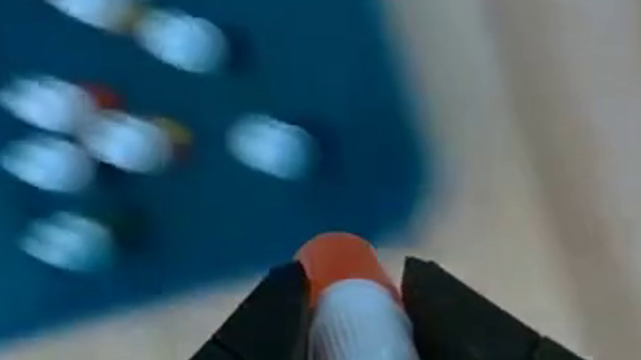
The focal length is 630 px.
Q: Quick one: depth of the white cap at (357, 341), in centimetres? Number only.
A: 8.6
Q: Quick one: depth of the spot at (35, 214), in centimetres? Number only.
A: 25.7
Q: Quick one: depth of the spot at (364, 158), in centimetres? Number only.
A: 23.1
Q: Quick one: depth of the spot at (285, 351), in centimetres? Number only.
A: 7.2
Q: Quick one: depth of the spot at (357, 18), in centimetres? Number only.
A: 22.5
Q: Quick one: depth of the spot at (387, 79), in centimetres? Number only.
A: 22.6
